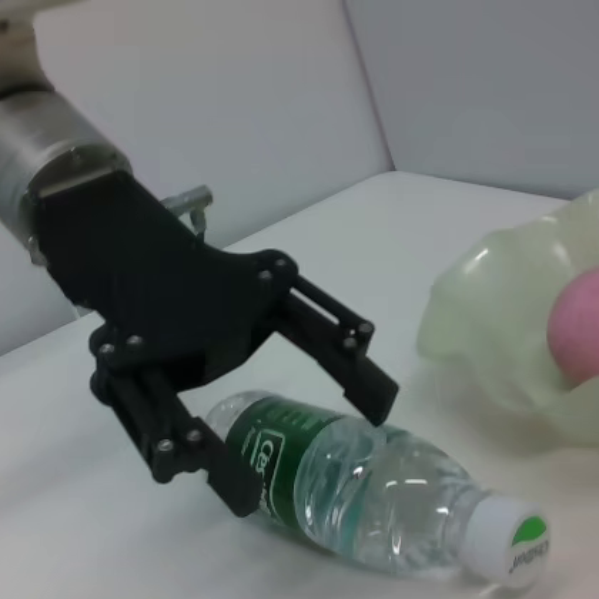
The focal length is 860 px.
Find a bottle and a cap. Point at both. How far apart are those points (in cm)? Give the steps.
Bottle: at (375, 495), depth ≈ 34.6 cm
Cap: at (505, 538), depth ≈ 30.8 cm
Difference in the image plane ≈ 4.2 cm
Depth difference = 34.6 - 30.8 = 3.8 cm
Total distance = √(difference in the image plane² + depth difference²) = √(4.2² + 3.8²) = 5.7 cm
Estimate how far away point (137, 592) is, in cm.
42.2
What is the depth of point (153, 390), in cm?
29.8
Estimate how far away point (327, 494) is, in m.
0.358
